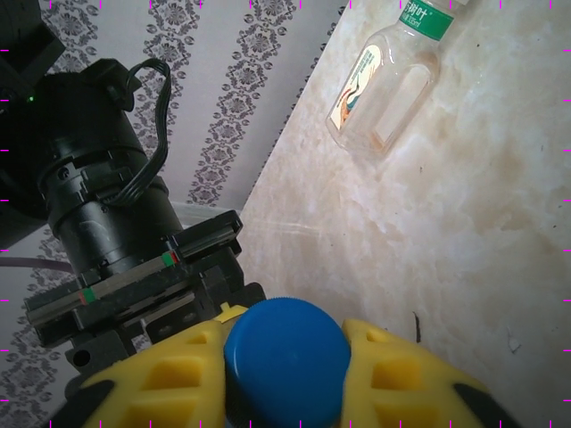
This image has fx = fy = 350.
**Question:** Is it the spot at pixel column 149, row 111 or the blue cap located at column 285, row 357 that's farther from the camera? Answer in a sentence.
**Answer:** Between the spot at pixel column 149, row 111 and the blue cap located at column 285, row 357, the object deeper in the scene is the spot at pixel column 149, row 111.

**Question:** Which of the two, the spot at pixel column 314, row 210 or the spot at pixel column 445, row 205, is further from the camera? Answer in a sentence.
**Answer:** Out of the spot at pixel column 314, row 210 and the spot at pixel column 445, row 205, the one further from the camera is the spot at pixel column 314, row 210.

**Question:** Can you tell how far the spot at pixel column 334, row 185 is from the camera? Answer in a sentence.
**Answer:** The spot at pixel column 334, row 185 has a depth from the camera of 439 mm.

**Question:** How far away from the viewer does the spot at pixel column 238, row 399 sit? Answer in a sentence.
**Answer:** Along the camera's viewing axis, the spot at pixel column 238, row 399 is 68 mm out.

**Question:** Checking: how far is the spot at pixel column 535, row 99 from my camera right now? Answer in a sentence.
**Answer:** The distance from the camera to the spot at pixel column 535, row 99 is 229 mm.

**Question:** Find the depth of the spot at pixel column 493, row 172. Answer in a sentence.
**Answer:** Along the camera's viewing axis, the spot at pixel column 493, row 172 is 249 mm out.

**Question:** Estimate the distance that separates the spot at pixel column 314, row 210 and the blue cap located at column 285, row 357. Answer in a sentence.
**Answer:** The distance separating the spot at pixel column 314, row 210 and the blue cap located at column 285, row 357 is roughly 410 mm.

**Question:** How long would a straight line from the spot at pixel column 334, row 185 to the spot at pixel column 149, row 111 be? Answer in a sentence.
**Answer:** distance from the spot at pixel column 334, row 185 to the spot at pixel column 149, row 111 is roughly 375 mm

